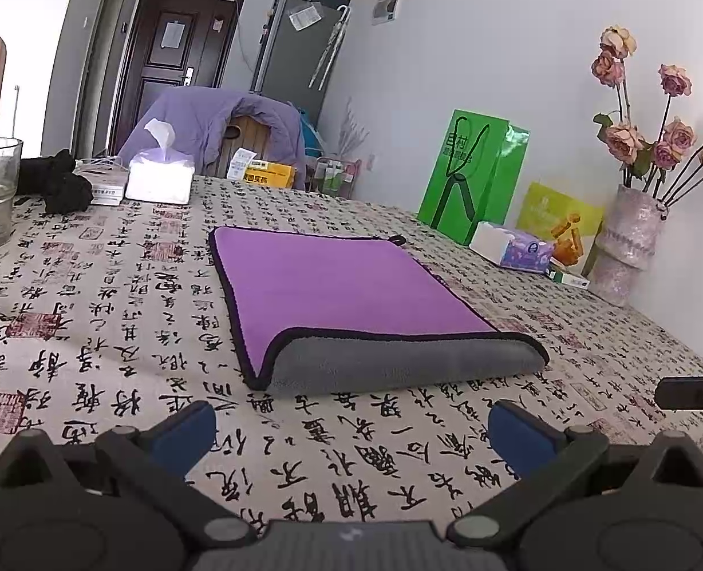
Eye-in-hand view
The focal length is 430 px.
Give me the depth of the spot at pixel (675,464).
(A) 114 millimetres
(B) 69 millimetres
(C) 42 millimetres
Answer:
(B) 69 millimetres
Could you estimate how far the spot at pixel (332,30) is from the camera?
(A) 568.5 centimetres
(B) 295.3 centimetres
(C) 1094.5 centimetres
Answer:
(B) 295.3 centimetres
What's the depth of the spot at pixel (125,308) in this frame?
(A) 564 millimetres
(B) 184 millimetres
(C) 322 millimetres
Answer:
(C) 322 millimetres
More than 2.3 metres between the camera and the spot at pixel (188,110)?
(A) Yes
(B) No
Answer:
(B) No
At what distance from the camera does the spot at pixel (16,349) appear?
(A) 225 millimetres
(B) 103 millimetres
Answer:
(A) 225 millimetres
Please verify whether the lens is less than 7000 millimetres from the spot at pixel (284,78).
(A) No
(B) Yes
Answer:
(B) Yes
